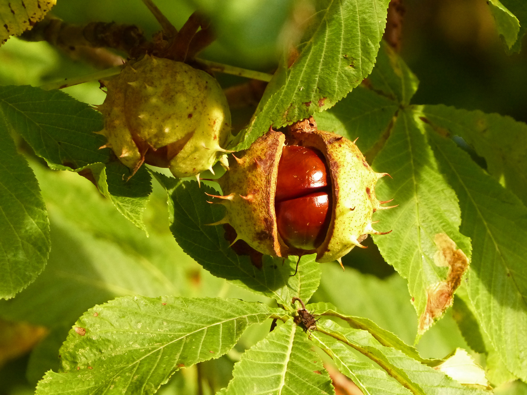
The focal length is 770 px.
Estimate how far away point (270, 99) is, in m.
0.243
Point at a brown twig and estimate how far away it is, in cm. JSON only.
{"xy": [85, 34], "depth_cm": 29.8}
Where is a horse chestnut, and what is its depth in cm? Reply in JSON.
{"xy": [301, 193], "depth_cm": 25.9}
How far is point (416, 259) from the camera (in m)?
0.286
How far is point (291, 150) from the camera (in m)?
0.265
